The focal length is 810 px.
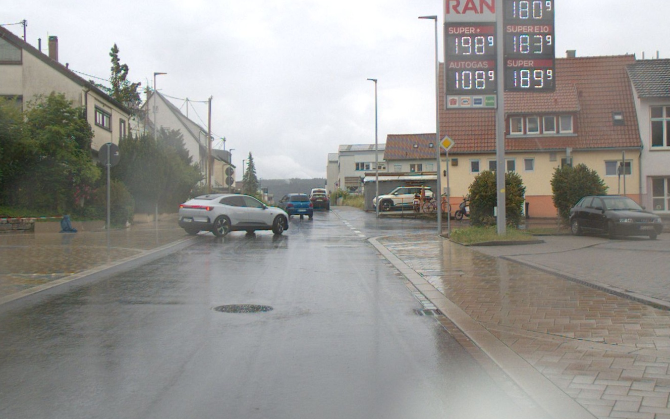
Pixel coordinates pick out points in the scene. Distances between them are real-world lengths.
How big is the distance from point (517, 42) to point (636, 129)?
25.5 meters

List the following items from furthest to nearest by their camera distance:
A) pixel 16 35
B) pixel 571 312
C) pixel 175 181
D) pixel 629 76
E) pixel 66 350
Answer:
pixel 629 76
pixel 175 181
pixel 16 35
pixel 571 312
pixel 66 350

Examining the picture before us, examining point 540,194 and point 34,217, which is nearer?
point 34,217

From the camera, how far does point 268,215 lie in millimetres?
32430

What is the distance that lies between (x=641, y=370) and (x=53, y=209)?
1380 inches

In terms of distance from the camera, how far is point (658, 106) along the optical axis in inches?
1865

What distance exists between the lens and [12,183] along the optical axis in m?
38.8

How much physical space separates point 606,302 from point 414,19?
17.4m

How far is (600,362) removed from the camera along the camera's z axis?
24.1 ft

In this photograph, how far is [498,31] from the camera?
2505 cm

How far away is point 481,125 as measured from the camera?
1970 inches

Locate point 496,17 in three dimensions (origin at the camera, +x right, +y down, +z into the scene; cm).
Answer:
(500, -567, 2509)

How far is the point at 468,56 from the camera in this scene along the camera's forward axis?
25.1 metres

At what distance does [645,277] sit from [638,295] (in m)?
2.22

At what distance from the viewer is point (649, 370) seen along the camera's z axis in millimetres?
7032

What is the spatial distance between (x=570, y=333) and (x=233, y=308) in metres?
4.61

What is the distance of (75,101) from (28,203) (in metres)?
6.74

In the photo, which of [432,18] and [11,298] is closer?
[11,298]

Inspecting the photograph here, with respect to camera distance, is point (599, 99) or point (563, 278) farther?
point (599, 99)

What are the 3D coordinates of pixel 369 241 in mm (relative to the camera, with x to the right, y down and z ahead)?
(1143, 1027, 27320)

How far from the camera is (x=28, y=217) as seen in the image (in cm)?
3500

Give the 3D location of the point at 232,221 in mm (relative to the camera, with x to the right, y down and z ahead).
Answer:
(-3890, 440, 31169)

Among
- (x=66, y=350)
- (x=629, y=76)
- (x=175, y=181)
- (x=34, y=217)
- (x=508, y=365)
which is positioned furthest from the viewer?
(x=629, y=76)
